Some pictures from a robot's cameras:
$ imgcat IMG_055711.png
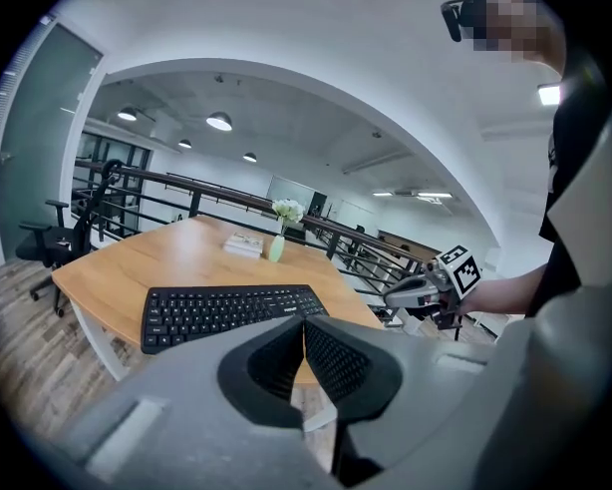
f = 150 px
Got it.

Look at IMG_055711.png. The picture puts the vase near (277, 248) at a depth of 0.69 m.
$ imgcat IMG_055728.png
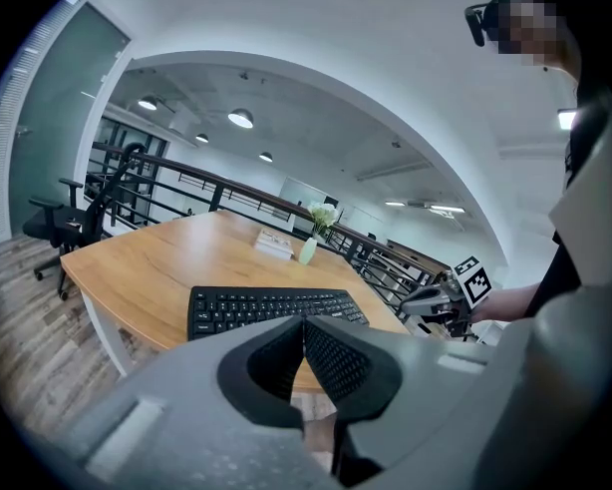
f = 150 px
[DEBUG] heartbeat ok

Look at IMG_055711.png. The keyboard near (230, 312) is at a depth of 0.29 m.
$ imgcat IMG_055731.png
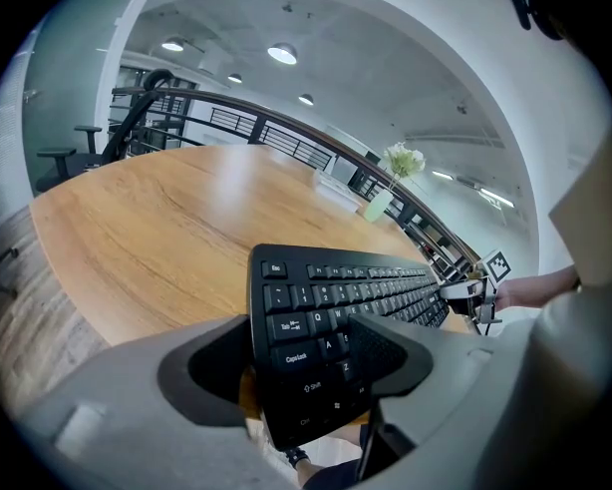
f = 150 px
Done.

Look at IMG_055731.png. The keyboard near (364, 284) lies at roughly 0.14 m from the camera.
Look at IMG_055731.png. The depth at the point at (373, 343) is 0.08 m.
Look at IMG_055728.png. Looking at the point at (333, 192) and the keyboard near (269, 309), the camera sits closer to the keyboard near (269, 309).
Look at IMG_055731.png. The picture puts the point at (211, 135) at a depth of 4.27 m.
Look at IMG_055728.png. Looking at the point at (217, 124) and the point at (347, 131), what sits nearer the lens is the point at (347, 131).
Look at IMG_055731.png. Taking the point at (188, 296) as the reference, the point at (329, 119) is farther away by 4.35 m.
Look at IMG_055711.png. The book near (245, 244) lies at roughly 0.69 m from the camera.
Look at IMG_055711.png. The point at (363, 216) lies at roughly 6.82 m from the camera.
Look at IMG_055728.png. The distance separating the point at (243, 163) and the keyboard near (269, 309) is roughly 6.63 m.
